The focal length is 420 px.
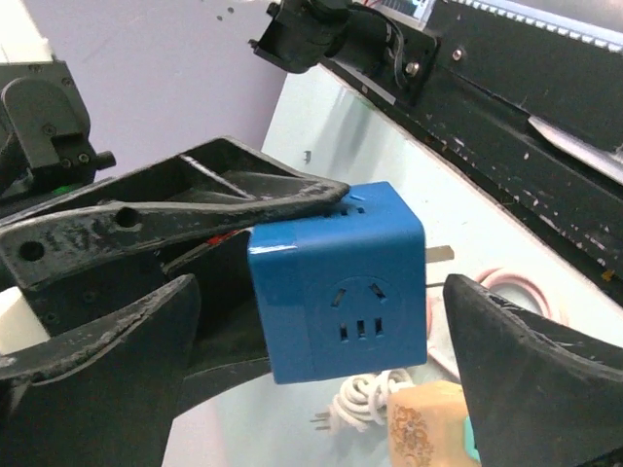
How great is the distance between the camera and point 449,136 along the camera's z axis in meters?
0.40

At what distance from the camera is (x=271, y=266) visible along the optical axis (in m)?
0.14

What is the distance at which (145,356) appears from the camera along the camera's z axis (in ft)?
0.35

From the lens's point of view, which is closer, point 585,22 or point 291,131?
point 585,22

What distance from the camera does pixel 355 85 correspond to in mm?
556

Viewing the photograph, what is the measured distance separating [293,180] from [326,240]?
40 mm

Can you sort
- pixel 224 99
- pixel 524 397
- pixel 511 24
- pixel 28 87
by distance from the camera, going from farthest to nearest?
1. pixel 224 99
2. pixel 511 24
3. pixel 28 87
4. pixel 524 397

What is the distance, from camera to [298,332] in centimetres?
14.7

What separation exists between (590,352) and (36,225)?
165 mm

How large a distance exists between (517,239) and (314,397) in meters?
0.35

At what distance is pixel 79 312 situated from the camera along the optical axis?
0.17 metres

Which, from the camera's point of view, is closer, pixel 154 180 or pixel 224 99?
pixel 154 180

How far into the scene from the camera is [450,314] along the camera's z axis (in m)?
0.14

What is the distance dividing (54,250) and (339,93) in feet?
1.61

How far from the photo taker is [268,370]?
0.625ft

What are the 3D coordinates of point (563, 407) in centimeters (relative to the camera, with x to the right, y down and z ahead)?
(4.5, 3.1, 7.3)

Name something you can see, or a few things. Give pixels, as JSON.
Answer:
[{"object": "coiled white cable", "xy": [356, 399]}, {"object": "short metal prong", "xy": [439, 255]}]

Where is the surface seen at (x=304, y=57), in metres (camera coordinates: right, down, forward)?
(-0.007, -0.185, 0.440)
